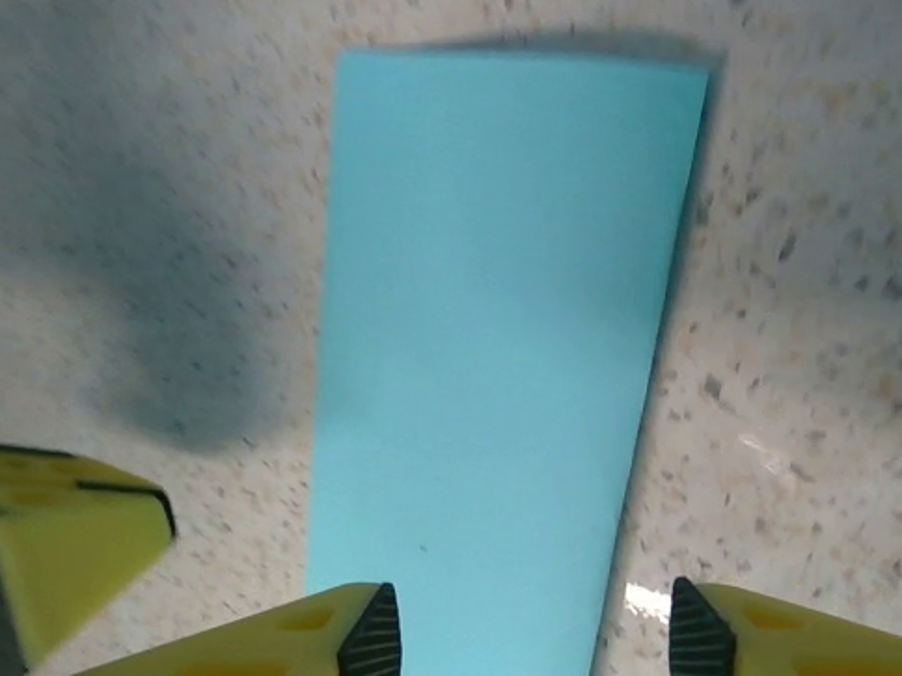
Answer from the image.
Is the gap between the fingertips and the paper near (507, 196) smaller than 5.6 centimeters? no
